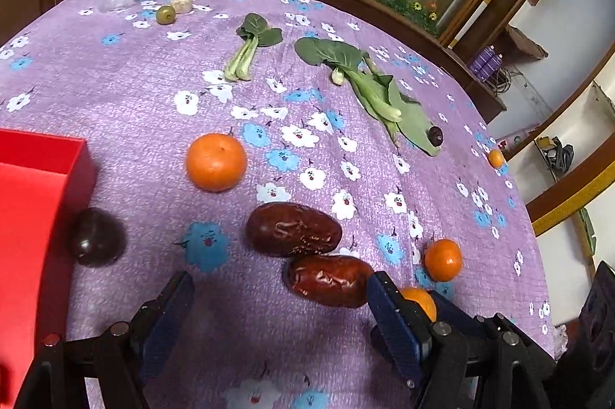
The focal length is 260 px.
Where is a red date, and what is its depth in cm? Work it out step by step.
Location: (327, 280)
Endpoints: (325, 306), (330, 255)
Size in pixels = √((330 − 325)² + (306 − 255)²) = 51 px
Actual size ≈ 2.6 cm
Distance from the camera = focal length × actual size ÷ size in pixels = 260 × 2.6 ÷ 51 = 13.3 cm
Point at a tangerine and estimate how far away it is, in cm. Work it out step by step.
Location: (216, 161)
Endpoints: (185, 158), (246, 168)
Size in pixels = √((246 − 185)² + (168 − 158)²) = 62 px
Actual size ≈ 3.4 cm
Distance from the camera = focal length × actual size ÷ size in pixels = 260 × 3.4 ÷ 62 = 14.3 cm
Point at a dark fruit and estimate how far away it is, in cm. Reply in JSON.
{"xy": [436, 134], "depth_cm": 27.4}
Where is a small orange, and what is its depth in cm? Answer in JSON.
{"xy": [495, 158], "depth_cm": 34.5}
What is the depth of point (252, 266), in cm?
13.6
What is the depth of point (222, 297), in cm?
12.3
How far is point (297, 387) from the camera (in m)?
0.110
